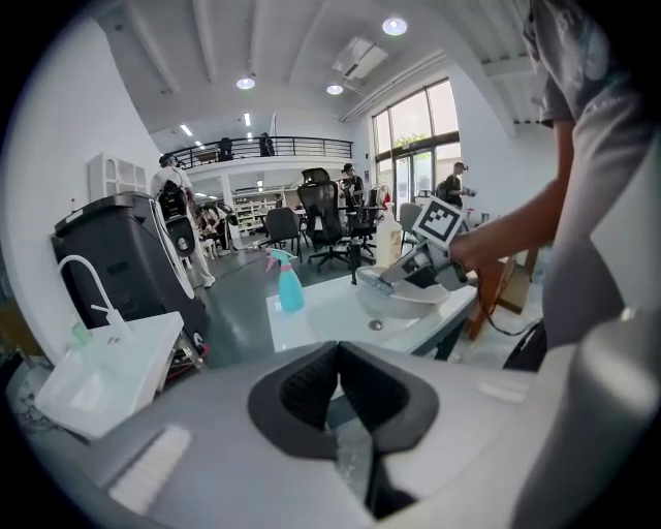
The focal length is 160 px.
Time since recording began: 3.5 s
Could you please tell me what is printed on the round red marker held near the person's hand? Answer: The marker near the person's hand is actually square and black and white, not round and red.
depth of pixel (435,133)
(in m) A rough figure will do. Answer: 3.1 m.
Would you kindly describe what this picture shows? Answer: A wide-angle view of a large indoor workspace shows a person at the right holding a device with a black-and-white marker over a white basin, with a spray bottle, office chairs and other people further back.
Which one is closer up, pixel (352,206) or the teal plastic spray bottle seen at (289,285)? Answer: The teal plastic spray bottle seen at (289,285).
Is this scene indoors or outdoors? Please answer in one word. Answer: Indoors
Depth reading at pixel (332,337) (m)? A rough figure will do. Answer: 0.4 m.
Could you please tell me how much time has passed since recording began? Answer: 3.5 seconds
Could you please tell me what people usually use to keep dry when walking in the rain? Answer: An umbrella or raincoat
